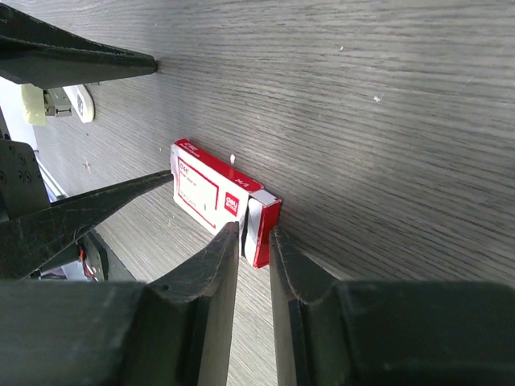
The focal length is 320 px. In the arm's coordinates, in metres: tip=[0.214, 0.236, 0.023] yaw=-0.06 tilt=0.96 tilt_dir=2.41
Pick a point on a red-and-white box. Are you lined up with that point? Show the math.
Red-and-white box: at (217, 195)
Where the gripper would land if lowered straight down: (252, 230)
Gap right in the image ≈ -0.024 m
Gap up in the image ≈ 0.012 m
Image right, in the arm's axes = (cos(yaw), sin(yaw)) = (cos(-0.06), sin(-0.06)) = (0.998, -0.060)
Image up, in the arm's axes = (-sin(yaw), cos(yaw)) = (0.060, 0.998)
Move = gap right × image right + gap up × image up = -0.024 × (0.998, -0.060) + 0.012 × (0.060, 0.998) = (-0.023, 0.013) m
New position = tip + move = (0.214, 0.236) + (-0.023, 0.013) = (0.191, 0.249) m
Length of the move = √((-0.023)² + 0.013²) = 0.026 m
Lined up (within 0.02 m)? 0.026 ≥ 0.02, so no
